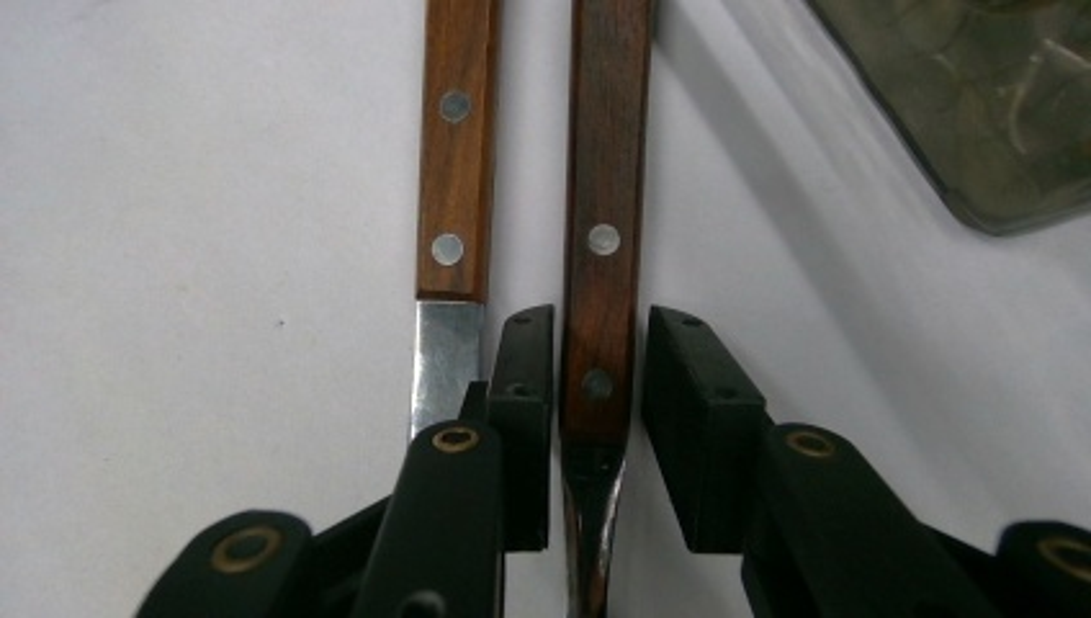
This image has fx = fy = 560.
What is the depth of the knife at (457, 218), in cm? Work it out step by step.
Actual size ≈ 1.3 cm
Edges: (420, 217), (490, 220)
Size in the image = sqrt((490 - 420)^2 + (220 - 217)^2) = 70 px
Depth = focal length * actual size / size in the image = 560 * 1.3 / 70 = 10.4 cm
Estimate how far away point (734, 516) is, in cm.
7.1
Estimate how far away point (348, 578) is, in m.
0.061
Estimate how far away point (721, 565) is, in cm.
10.7
